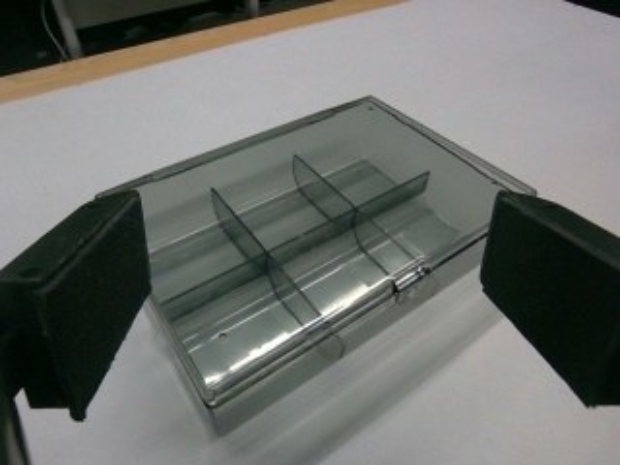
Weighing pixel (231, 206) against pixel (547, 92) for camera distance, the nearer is pixel (231, 206).
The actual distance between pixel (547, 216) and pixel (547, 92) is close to 15.2 in.
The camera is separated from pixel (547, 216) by 3.5 in.
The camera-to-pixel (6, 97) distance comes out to 15.2 in.
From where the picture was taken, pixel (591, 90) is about 16.3 in away.
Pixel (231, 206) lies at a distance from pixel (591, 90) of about 14.6 in.
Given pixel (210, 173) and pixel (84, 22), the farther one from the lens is pixel (84, 22).
